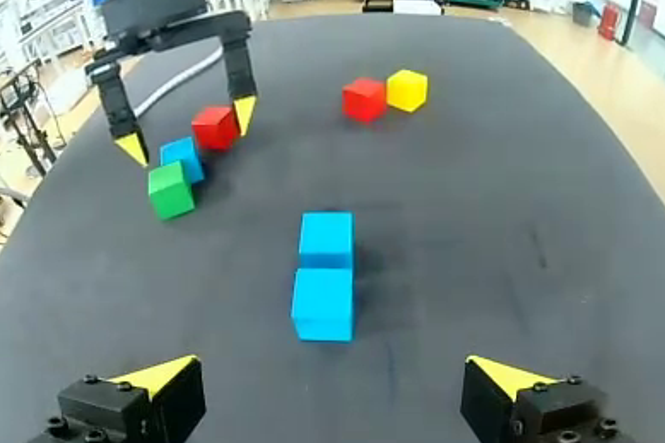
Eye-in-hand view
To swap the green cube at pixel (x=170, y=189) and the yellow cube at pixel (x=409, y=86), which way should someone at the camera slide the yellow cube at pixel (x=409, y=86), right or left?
left
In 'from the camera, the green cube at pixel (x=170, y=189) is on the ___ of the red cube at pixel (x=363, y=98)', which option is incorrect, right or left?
right
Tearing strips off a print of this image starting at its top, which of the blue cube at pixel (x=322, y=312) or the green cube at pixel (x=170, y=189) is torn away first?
the green cube
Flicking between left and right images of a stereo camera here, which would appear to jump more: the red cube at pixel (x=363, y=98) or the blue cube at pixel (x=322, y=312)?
the blue cube
